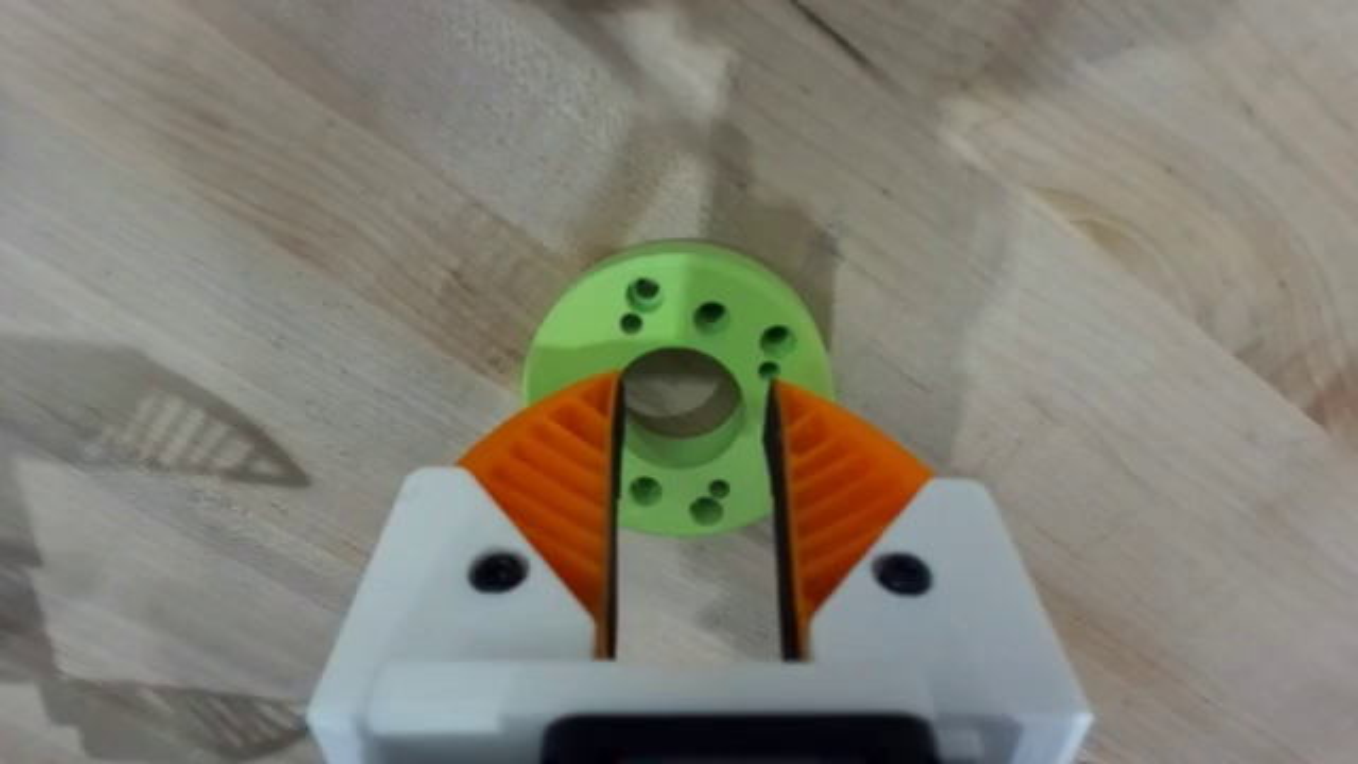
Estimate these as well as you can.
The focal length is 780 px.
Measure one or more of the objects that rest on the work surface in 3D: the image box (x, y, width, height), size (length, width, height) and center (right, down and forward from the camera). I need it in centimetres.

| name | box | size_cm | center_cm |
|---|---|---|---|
| green round disc | [524, 242, 308, 293] | [8.7, 7.7, 2.3] | [0.4, -0.1, 22.7] |

